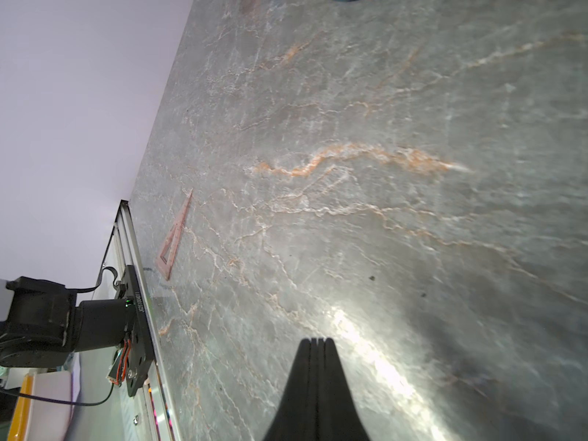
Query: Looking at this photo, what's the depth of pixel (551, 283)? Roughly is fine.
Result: 0.08 m
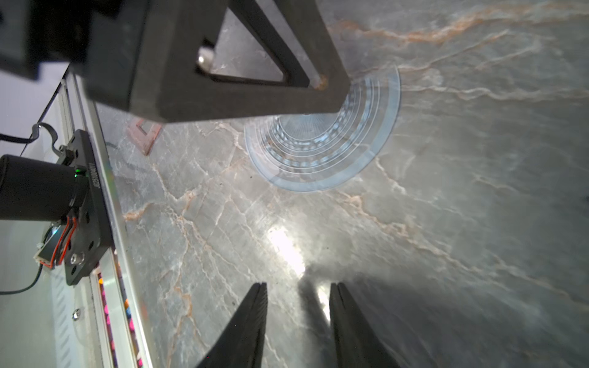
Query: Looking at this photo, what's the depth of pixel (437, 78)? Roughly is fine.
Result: 0.10 m
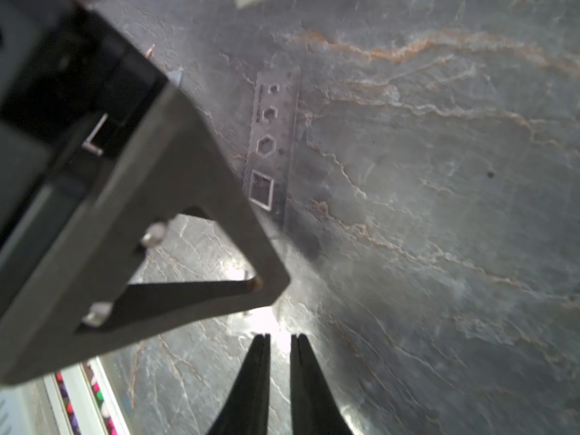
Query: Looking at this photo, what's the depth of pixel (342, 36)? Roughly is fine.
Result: 0.15 m
